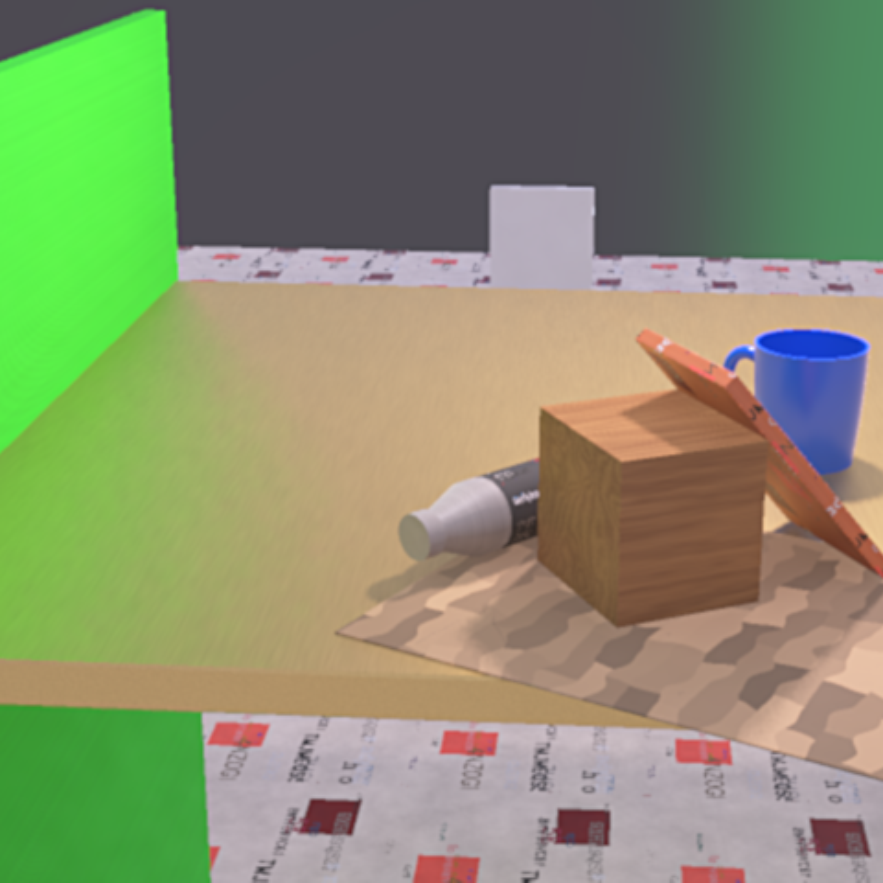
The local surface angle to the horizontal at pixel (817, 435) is 85°.
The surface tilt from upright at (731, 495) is 0°.
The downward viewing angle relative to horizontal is 19°.
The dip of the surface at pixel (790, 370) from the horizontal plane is 89°.
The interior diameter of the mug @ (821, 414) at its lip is 8cm.
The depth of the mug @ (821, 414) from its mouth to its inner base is 9cm.
